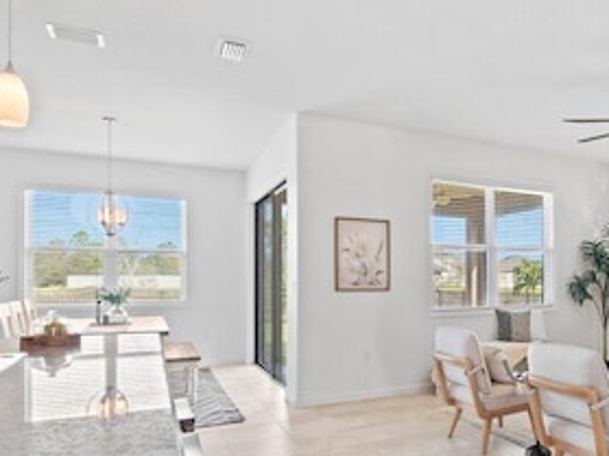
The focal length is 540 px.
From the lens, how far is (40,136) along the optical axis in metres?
7.10

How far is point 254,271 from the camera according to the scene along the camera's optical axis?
26.9 ft

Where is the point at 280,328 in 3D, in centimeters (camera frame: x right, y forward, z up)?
(-21, 662, -123)

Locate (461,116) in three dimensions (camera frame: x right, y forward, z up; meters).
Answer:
(1.67, 5.50, 1.14)

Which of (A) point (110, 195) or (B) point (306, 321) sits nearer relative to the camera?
(B) point (306, 321)

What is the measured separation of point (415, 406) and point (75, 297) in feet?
15.9

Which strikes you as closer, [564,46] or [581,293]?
[564,46]

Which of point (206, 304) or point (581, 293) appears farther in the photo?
point (206, 304)

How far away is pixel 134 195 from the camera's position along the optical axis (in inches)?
319

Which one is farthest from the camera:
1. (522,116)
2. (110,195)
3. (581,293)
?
(110,195)

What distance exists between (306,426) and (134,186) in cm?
470

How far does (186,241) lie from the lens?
8236 millimetres

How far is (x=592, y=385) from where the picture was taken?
2.52 m

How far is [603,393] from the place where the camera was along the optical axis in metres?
2.52

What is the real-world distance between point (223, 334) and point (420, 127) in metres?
4.23

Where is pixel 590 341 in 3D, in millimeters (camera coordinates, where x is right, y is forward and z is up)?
(3943, 6662, -1562)

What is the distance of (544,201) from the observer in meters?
6.74

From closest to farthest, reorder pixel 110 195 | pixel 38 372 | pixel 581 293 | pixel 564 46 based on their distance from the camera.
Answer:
pixel 38 372 → pixel 564 46 → pixel 581 293 → pixel 110 195

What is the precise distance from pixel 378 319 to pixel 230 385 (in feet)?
6.84

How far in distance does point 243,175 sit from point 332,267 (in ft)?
11.2

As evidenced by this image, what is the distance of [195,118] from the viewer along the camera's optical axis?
6.06 metres

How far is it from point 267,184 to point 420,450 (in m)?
4.13

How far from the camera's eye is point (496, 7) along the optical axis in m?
3.32
